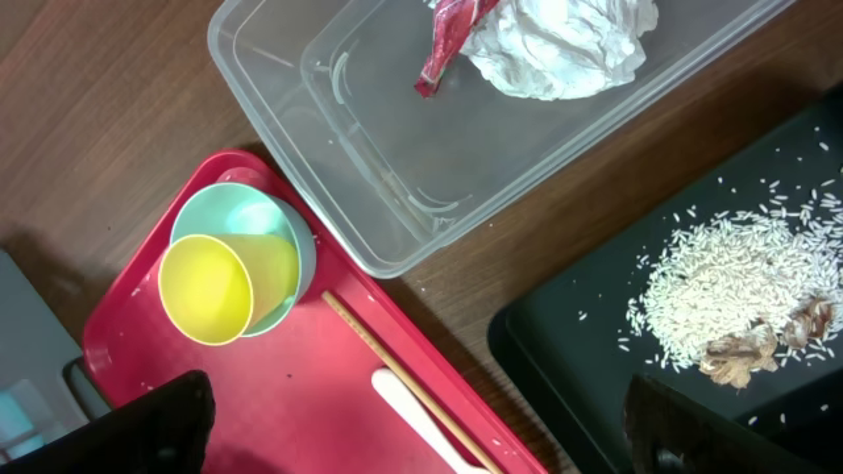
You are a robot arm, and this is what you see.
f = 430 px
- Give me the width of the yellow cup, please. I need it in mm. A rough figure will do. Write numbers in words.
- Ninety-two millimetres.
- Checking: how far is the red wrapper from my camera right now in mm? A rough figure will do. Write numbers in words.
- Two hundred eighty-seven millimetres.
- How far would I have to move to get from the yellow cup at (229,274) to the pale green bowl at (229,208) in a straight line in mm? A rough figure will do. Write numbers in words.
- Sixty-four millimetres.
